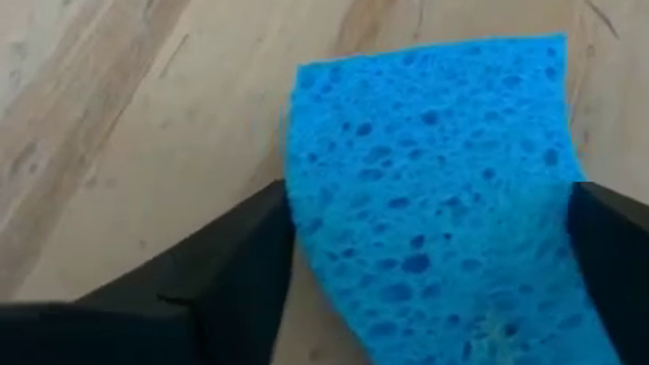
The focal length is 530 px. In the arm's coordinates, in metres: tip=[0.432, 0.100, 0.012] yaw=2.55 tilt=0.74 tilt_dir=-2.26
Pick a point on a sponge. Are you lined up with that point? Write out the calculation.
Sponge: pixel (435, 192)
Going straight down, the gripper lands at: (439, 201)
Error right in the picture ≈ -0.003 m
Error up in the picture ≈ -0.001 m
Picture right, in the arm's axes = (cos(yaw), sin(yaw)) = (cos(2.55), sin(2.55)) = (-0.830, 0.558)
Picture up, in the arm's axes = (-sin(yaw), cos(yaw)) = (-0.558, -0.830)
Move = error right * picture right + error up * picture up = -0.003 * (-0.830, 0.558) + (-0.001) * (-0.558, -0.830) = (0.003, -0.001) m
Target = tip + move = (0.432, 0.100) + (0.003, -0.001) = (0.435, 0.099) m
Length of the move = sqrt(0.003^2 + (-0.001)^2) = 0.003 m
Lined up (within 0.02 m)? 0.003 < 0.02, so yes
